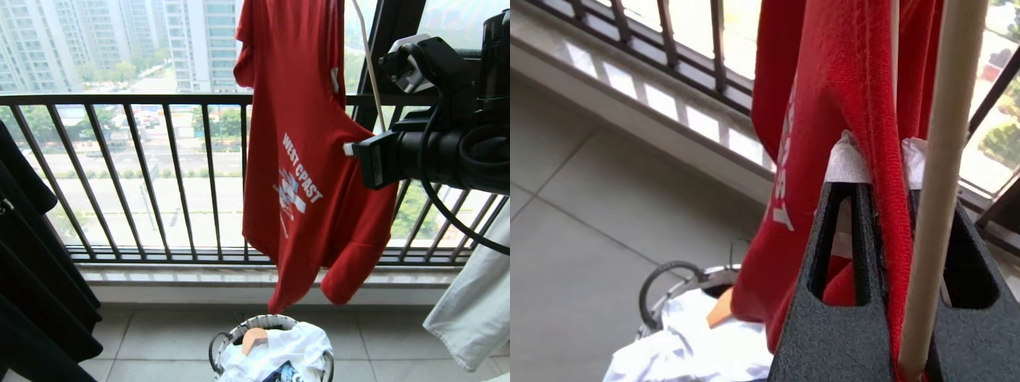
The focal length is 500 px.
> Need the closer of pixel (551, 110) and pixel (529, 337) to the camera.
pixel (529, 337)
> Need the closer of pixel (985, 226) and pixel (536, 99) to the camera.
pixel (985, 226)
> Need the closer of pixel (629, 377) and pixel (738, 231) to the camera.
pixel (629, 377)
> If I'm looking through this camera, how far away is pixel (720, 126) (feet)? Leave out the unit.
3.9
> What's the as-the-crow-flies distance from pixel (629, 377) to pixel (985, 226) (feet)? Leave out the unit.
2.3
